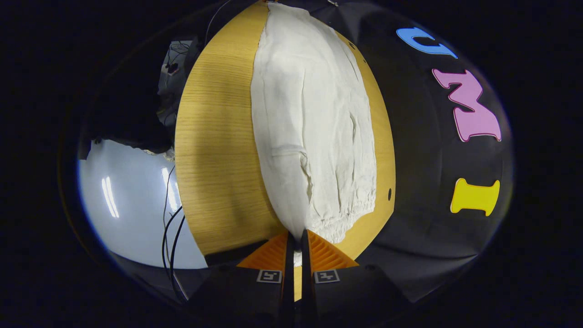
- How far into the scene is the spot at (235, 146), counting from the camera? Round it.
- About 11 centimeters
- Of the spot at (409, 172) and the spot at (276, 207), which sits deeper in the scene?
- The spot at (409, 172)
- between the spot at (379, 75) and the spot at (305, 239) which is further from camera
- The spot at (379, 75)
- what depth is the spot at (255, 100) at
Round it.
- About 12 centimeters
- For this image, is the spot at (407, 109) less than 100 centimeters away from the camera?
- Yes
